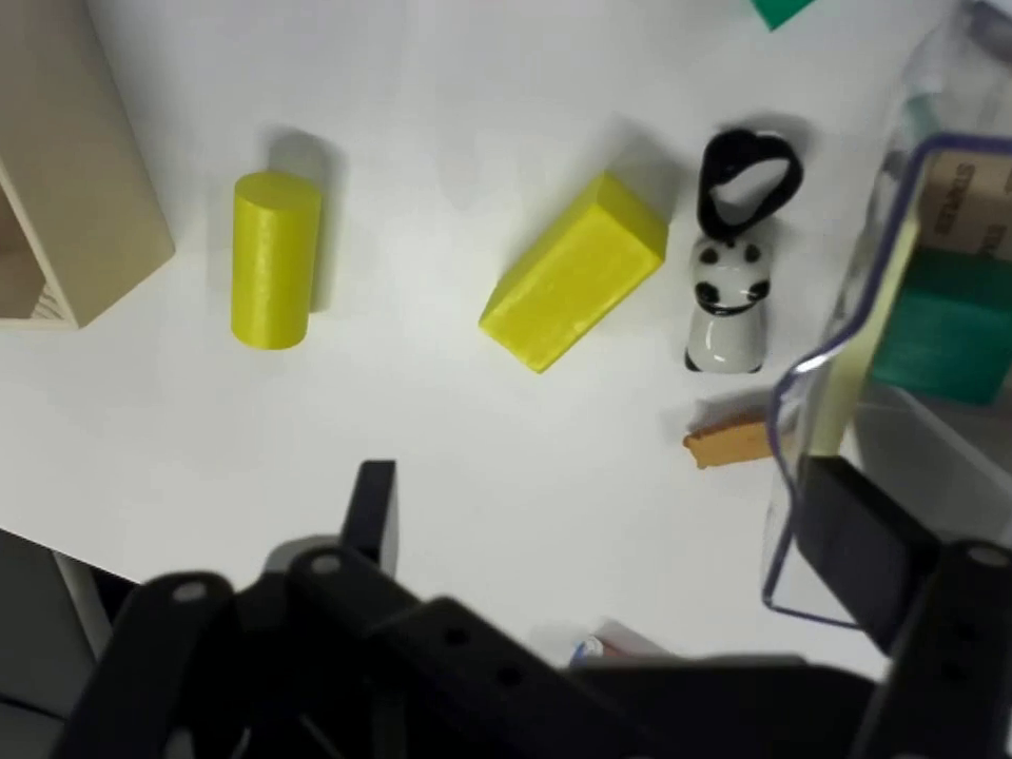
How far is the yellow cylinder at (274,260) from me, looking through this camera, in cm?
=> 27.9
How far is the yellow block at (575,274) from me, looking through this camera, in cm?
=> 24.9
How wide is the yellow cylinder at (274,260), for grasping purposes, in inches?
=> 1.2
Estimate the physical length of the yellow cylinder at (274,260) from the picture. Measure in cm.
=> 6.8
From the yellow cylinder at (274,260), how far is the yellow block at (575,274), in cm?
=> 10.8
